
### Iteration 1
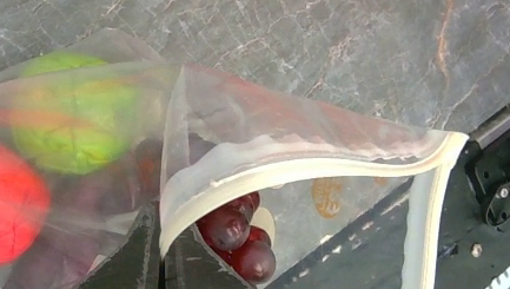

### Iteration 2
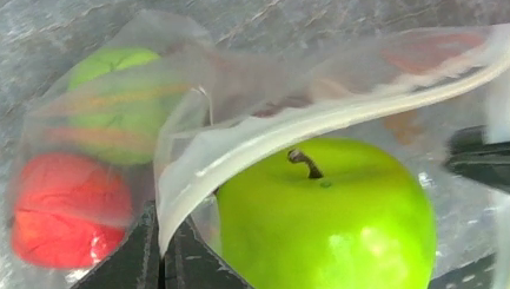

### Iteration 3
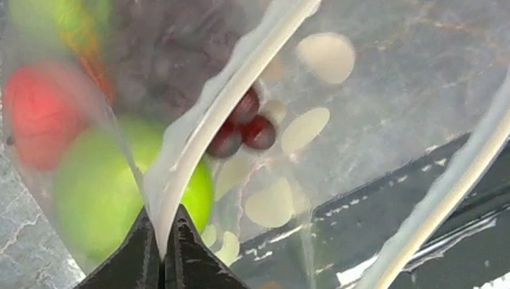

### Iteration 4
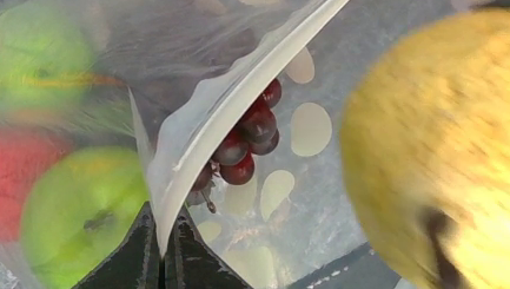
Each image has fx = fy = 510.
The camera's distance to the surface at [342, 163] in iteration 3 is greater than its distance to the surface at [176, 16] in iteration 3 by 2.1 in.
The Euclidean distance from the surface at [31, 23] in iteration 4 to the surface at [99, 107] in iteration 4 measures 2.9 in.
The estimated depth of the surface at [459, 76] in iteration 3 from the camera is 16.0 in.
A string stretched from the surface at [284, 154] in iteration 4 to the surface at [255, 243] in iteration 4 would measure 2.5 in.
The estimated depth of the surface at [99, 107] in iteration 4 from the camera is 10.8 in.
